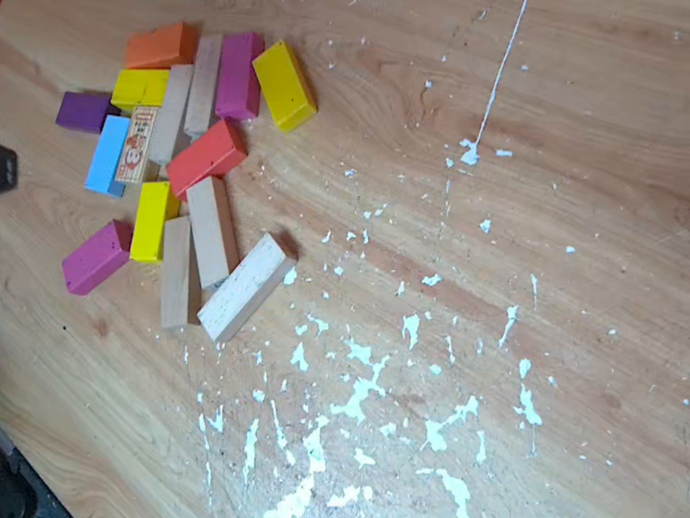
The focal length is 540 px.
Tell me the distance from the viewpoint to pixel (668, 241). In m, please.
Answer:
Approximately 0.266 metres
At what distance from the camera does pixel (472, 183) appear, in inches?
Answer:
Approximately 12.8 inches
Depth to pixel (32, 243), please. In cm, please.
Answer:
Approximately 50.9 centimetres
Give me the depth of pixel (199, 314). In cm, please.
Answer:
Approximately 39.7 centimetres
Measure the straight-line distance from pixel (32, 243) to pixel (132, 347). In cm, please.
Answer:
Approximately 16.0 centimetres
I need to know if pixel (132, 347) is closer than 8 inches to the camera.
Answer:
No
